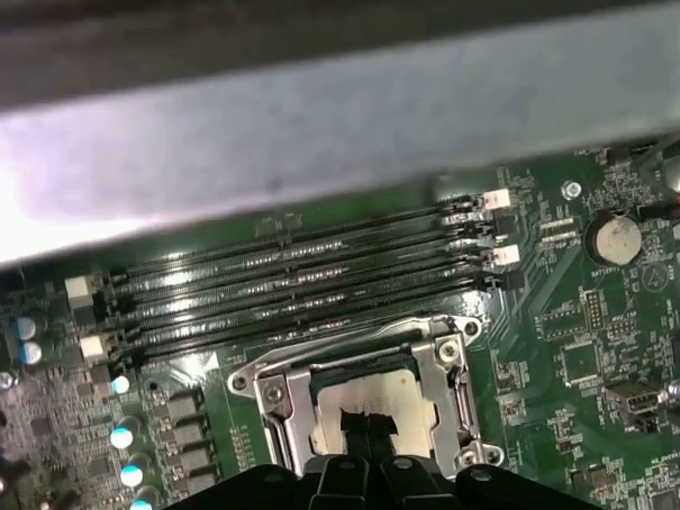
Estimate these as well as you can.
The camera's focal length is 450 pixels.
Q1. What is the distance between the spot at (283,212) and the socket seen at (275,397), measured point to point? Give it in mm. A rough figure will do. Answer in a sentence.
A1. It comes to 71 millimeters.

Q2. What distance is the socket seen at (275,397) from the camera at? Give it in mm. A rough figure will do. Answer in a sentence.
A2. It's roughly 171 millimeters from the lens.

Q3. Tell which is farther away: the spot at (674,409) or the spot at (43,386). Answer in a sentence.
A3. The spot at (674,409) is further away.

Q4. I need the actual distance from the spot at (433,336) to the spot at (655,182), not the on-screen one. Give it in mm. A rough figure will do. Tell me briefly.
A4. Best guess: 117 millimeters.

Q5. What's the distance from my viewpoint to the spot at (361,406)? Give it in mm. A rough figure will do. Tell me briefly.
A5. About 172 millimeters.

